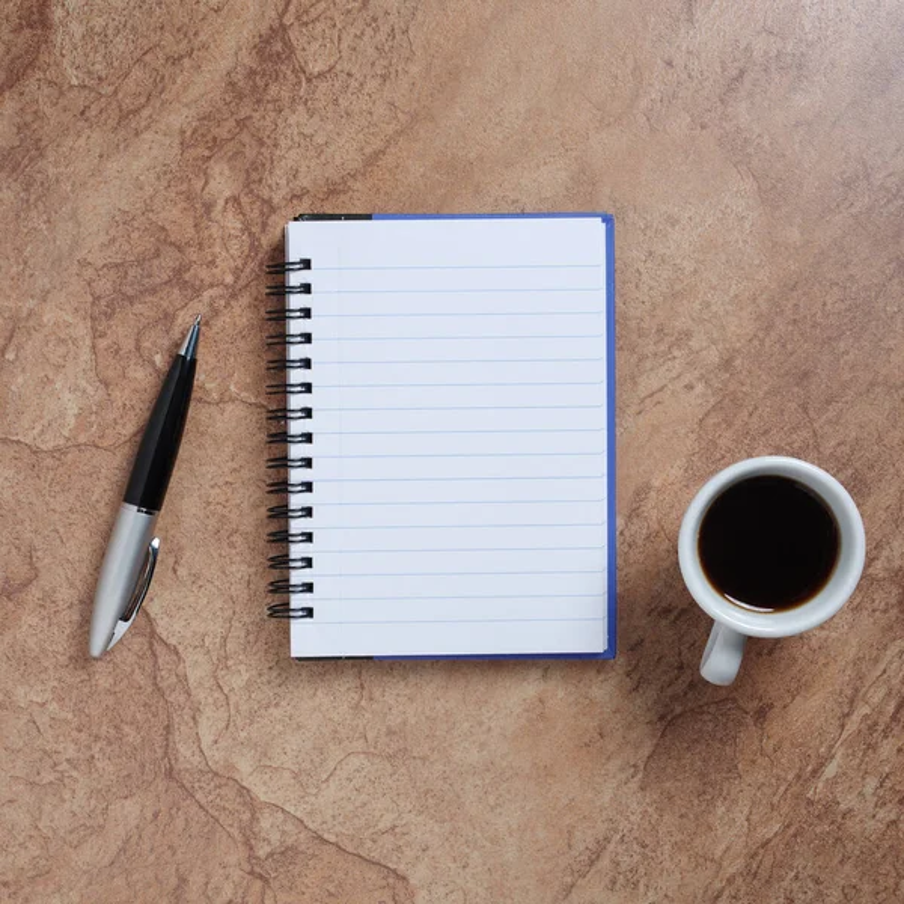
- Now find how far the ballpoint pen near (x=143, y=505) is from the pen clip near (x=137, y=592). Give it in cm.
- 3.6 cm
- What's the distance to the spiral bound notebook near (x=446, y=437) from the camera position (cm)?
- 62.0 cm
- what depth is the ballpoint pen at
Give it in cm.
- 61.8 cm
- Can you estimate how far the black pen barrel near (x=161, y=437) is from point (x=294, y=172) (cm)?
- 11.8 cm
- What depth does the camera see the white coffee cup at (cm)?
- 58.1 cm
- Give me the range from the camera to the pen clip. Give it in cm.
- 62.5 cm
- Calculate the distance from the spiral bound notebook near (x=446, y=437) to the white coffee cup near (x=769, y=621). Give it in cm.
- 14.4 cm
